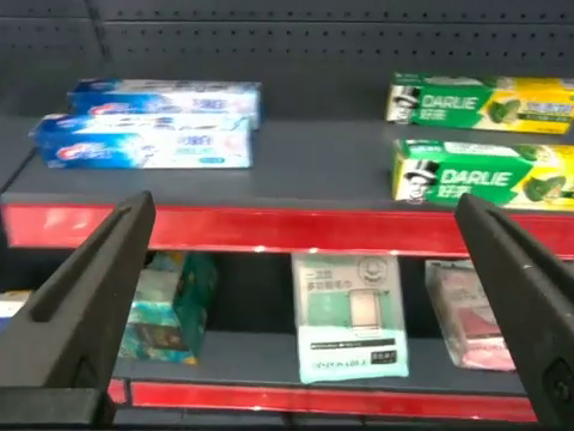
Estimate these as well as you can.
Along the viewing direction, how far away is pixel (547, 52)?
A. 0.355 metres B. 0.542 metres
B. 0.542 metres

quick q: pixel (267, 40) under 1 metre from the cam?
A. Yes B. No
A. Yes

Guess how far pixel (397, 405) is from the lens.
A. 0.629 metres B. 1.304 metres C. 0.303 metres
A. 0.629 metres

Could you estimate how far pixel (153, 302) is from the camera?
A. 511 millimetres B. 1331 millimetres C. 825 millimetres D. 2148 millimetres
A. 511 millimetres

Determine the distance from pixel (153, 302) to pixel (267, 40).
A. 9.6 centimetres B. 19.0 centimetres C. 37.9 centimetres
C. 37.9 centimetres

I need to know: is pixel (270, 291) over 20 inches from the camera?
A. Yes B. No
A. Yes

